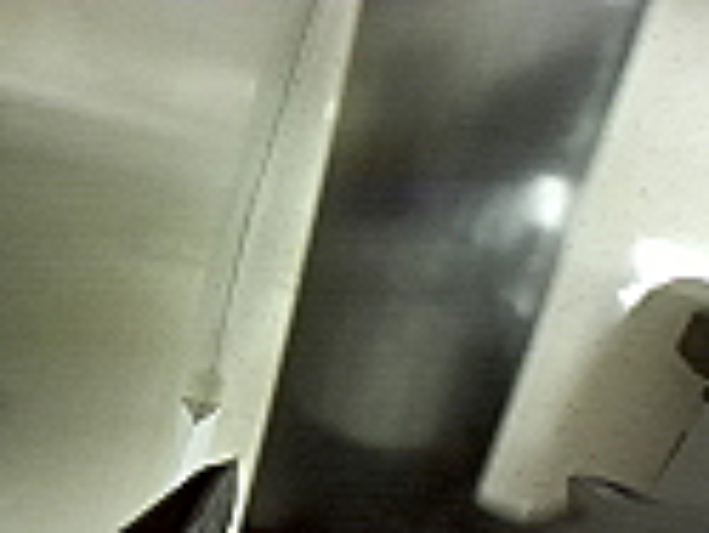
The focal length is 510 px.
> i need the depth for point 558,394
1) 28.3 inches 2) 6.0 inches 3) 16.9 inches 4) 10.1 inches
1
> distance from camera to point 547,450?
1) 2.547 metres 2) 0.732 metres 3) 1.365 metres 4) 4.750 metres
2
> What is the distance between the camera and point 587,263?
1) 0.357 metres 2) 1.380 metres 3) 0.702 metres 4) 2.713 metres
3
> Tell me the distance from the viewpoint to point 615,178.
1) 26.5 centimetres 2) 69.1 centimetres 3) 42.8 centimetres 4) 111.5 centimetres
2
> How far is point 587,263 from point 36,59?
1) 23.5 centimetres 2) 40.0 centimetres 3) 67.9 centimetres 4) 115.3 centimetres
3
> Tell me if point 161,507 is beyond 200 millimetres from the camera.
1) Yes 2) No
2
